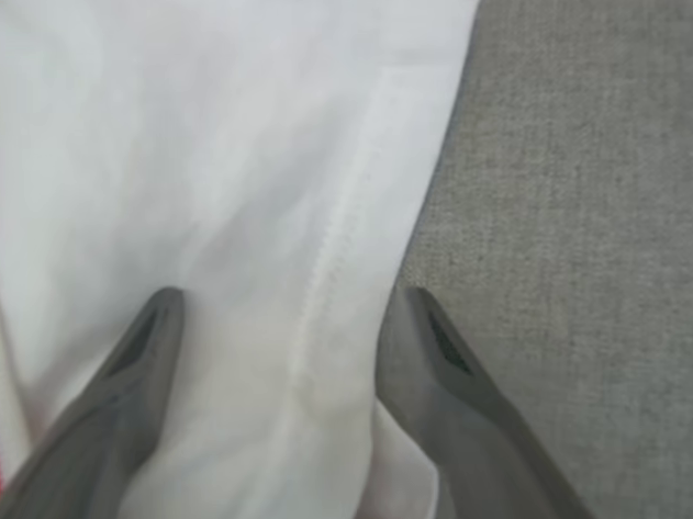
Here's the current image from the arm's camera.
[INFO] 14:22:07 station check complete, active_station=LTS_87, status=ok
Range to the point at [200, 153]? (in centimetres) No need to be exact. Format: JSON
Answer:
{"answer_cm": 11}
If I'm looking through this camera, how far away is the surface at [479, 63]? (in centimetres) No need to be exact. Format: JSON
Answer:
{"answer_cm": 11}
Report the depth value at the surface at [574, 297]. (in centimetres) No need to be exact. Format: JSON
Answer:
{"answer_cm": 10}
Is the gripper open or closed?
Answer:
Open
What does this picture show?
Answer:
A close-up of white fabric with a stitched seam lying beside a grey woven surface, with two grey gripper fingers reaching in from the bottom.
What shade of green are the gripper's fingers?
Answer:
They're grey, not green.
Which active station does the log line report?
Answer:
LTS_87
